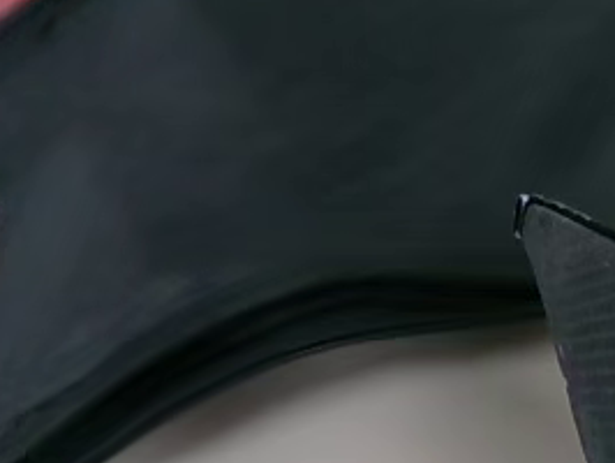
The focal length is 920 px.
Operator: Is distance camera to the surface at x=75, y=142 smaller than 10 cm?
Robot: No.
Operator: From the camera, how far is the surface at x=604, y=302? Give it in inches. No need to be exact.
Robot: About 4 in.
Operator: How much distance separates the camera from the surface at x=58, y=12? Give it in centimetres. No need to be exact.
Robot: About 23 cm.
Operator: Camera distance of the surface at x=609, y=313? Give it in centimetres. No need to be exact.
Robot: About 9 cm.
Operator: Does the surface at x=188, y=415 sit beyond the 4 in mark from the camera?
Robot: Yes.
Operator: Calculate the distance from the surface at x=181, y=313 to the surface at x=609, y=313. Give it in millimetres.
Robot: About 87 mm.
